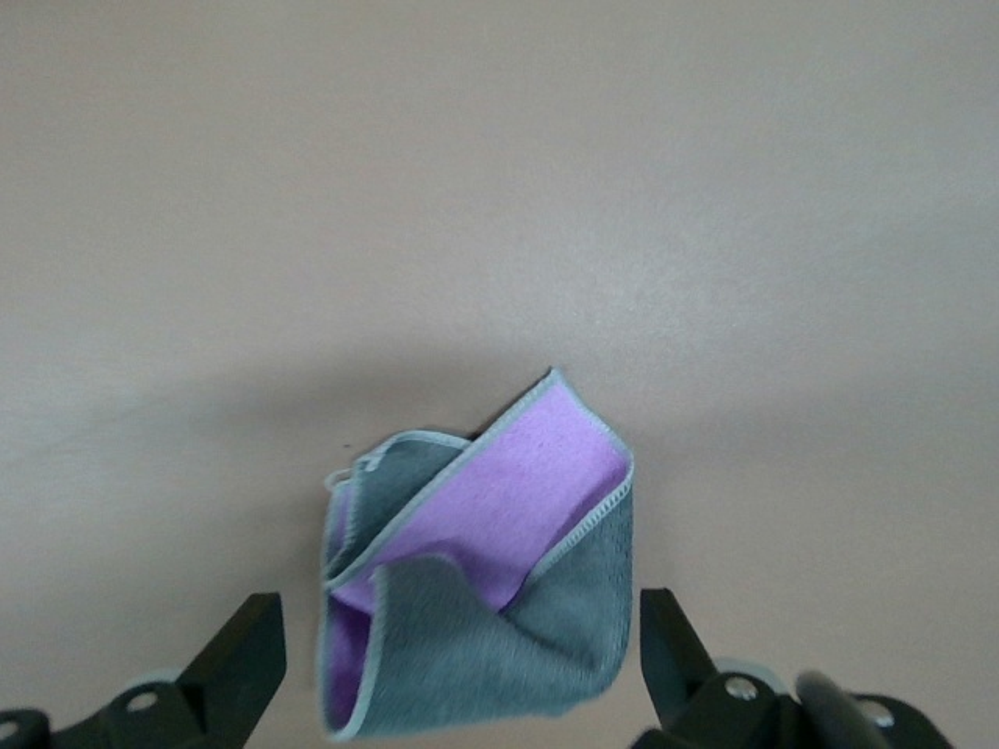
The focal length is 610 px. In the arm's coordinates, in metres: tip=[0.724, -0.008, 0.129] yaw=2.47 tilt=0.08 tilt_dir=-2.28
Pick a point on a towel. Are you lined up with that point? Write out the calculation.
Towel: pixel (476, 557)
Going straight down, the gripper lands at: (477, 496)
Offset right in the picture ≈ 0.000 m
Offset up in the picture ≈ -0.028 m
Picture right, in the arm's axes = (cos(yaw), sin(yaw)) = (cos(2.47), sin(2.47)) = (-0.783, 0.622)
Picture up, in the arm's axes = (-sin(yaw), cos(yaw)) = (-0.622, -0.783)
Move = offset right * picture right + offset up * picture up = 0.000 * (-0.783, 0.622) + (-0.028) * (-0.622, -0.783) = (0.017, 0.022) m
Goal = tip + move = (0.724, -0.008) + (0.017, 0.022) = (0.741, 0.014) m
Distance to move = sqrt(0.017^2 + 0.022^2) = 0.028 m
Lined up (within 0.02 m)? 0.028 >= 0.02, so no
